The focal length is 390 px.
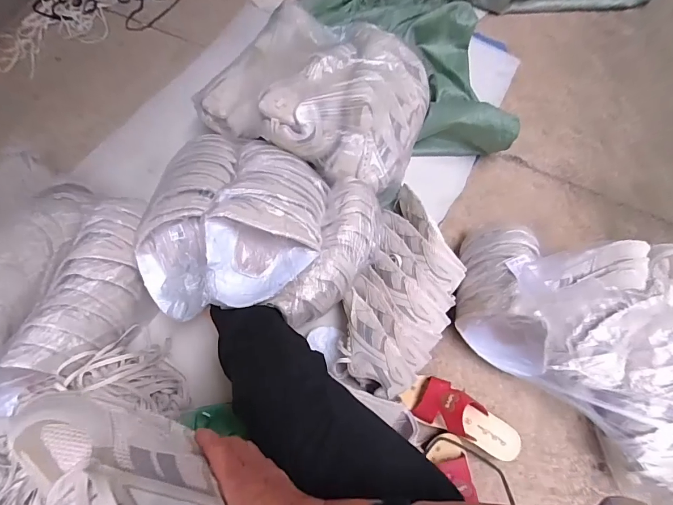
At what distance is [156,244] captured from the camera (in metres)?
0.694

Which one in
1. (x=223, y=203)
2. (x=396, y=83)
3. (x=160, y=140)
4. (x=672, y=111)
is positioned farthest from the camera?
(x=672, y=111)

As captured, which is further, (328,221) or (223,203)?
(328,221)

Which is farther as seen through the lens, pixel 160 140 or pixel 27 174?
pixel 160 140

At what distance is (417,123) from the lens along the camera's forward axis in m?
0.850

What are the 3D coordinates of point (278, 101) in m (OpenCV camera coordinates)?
(-0.110, -0.276, 0.727)

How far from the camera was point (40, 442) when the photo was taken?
0.288 meters

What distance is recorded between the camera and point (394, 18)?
104.5 centimetres

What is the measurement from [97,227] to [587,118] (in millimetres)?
1207

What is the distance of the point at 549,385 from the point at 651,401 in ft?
0.488

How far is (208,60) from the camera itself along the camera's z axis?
3.368ft

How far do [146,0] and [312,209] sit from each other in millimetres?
945

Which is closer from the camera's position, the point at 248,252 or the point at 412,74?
the point at 248,252

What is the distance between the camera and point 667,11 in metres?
1.215

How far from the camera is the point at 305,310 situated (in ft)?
2.172

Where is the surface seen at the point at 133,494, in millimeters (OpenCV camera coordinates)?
(-150, 178, 270)

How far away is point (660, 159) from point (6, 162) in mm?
1471

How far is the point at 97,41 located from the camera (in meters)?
1.075

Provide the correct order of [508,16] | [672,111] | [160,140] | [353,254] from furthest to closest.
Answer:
[508,16] > [672,111] > [160,140] > [353,254]

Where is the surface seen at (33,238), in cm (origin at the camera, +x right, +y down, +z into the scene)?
(-53.0, -2.3, 65.5)

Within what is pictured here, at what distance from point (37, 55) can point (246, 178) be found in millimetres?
832

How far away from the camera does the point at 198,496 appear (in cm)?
29.1

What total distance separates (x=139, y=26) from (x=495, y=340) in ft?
4.054
